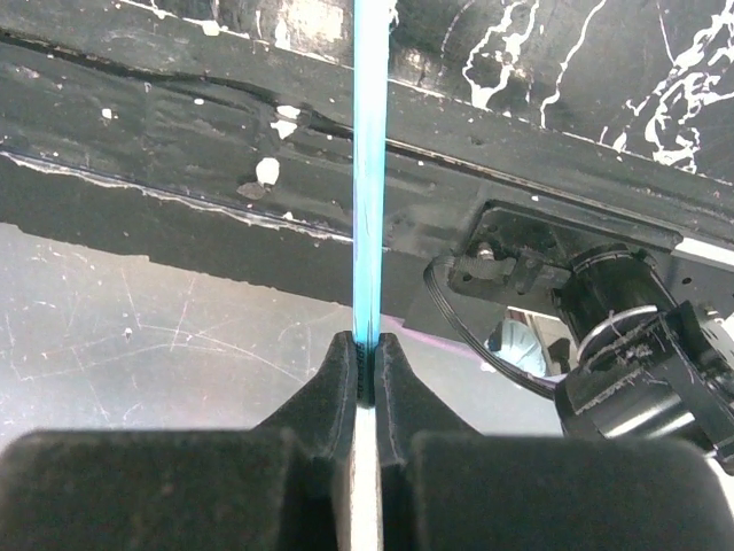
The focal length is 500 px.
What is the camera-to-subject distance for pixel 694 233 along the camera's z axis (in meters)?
0.318

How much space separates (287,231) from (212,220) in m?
0.046

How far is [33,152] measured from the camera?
0.290 m

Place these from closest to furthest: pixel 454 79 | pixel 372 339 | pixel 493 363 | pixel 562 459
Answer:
pixel 562 459 → pixel 372 339 → pixel 454 79 → pixel 493 363

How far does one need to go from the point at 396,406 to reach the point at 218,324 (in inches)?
11.81

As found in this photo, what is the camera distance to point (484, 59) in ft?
0.815

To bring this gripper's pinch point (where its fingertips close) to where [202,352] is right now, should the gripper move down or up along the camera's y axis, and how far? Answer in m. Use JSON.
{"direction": "down", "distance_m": 0.039}

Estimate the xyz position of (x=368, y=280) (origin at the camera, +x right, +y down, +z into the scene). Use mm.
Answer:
(0, 1, 129)

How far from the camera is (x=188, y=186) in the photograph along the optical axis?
0.989 feet

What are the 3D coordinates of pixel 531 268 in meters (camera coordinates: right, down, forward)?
(0.108, -0.005, 0.324)

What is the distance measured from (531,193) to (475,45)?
3.80 inches

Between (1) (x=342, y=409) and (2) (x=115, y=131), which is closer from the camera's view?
(1) (x=342, y=409)

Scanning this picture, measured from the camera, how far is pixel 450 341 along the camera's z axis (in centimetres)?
37.2

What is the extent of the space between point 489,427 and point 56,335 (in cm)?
36.2

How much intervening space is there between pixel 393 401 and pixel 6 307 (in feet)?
1.249

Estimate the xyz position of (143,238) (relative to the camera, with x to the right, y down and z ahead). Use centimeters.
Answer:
(-14.3, -2.4, 32.0)

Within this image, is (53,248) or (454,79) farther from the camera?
(53,248)

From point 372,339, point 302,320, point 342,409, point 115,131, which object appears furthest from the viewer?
point 302,320

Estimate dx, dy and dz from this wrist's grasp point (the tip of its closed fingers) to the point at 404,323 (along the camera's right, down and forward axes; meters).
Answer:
(0.026, 0.013, 0.211)

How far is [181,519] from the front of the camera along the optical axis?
0.030m

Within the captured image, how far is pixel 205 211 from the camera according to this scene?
30.4 cm

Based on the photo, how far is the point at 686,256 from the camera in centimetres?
31.7

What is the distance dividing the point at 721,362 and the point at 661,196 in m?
0.129

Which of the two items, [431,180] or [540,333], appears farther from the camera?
[540,333]

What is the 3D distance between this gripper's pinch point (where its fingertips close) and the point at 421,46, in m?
0.168

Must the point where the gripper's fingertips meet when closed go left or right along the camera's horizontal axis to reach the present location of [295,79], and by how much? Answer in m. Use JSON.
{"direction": "left", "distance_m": 0.038}

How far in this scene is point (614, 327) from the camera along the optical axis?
26.8 centimetres
